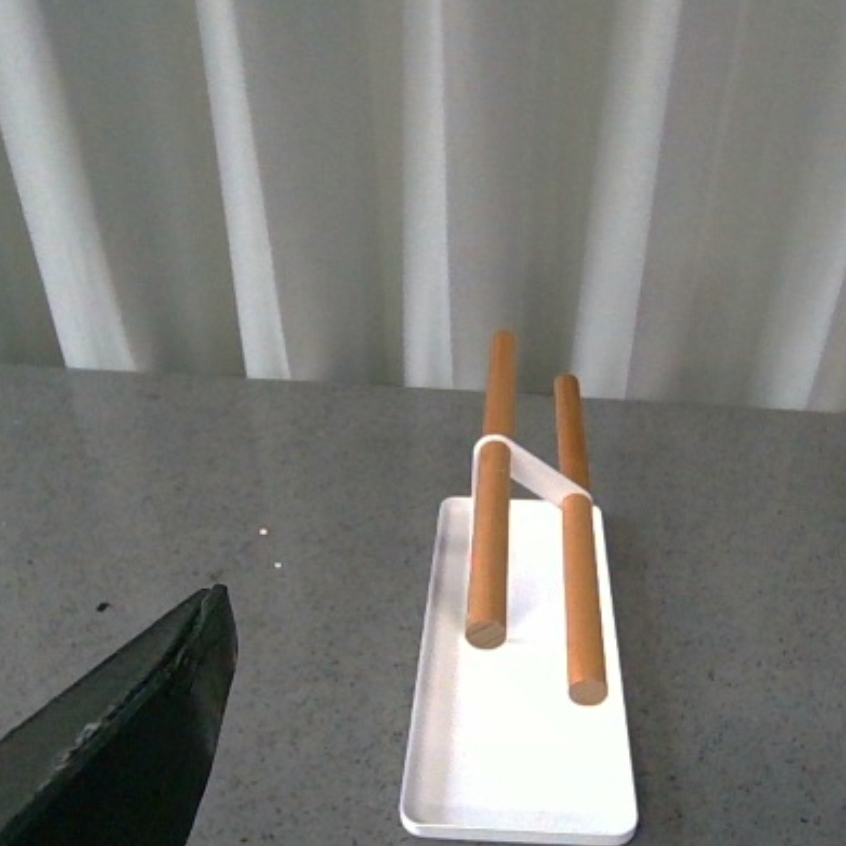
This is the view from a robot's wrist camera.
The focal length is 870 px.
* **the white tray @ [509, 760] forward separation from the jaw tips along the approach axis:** 8 in
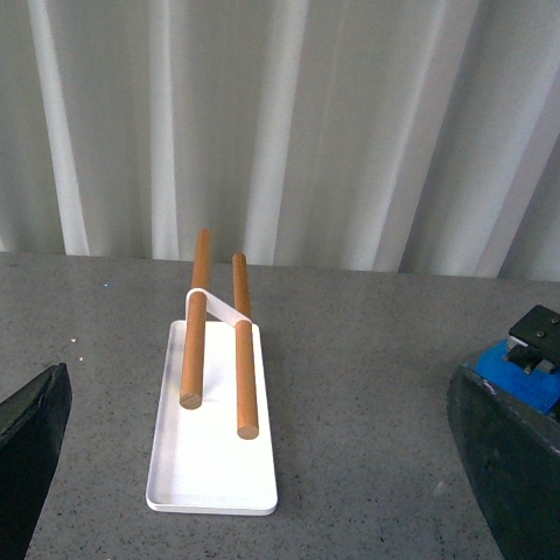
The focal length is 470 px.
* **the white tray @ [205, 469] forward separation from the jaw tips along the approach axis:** 7 in
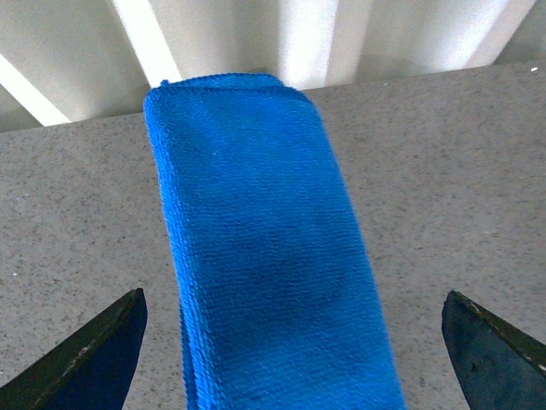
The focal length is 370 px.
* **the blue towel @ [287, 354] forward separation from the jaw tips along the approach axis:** 1 in
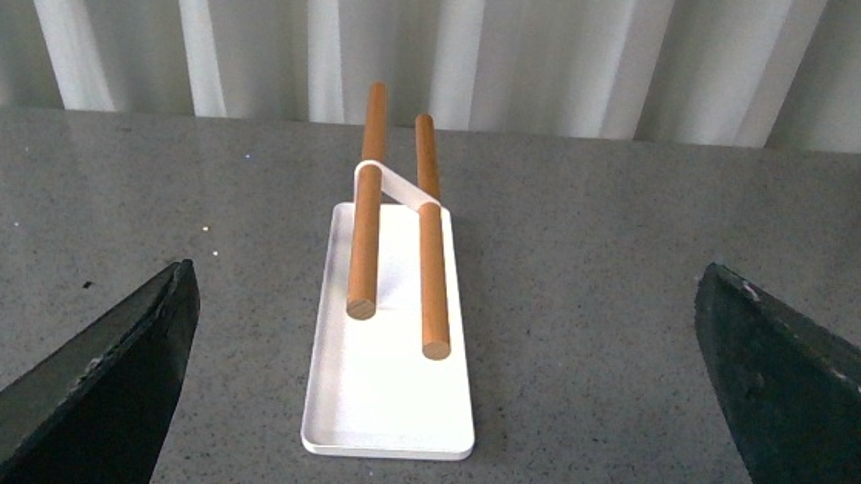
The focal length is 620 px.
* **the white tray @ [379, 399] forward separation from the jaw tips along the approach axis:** 7 in
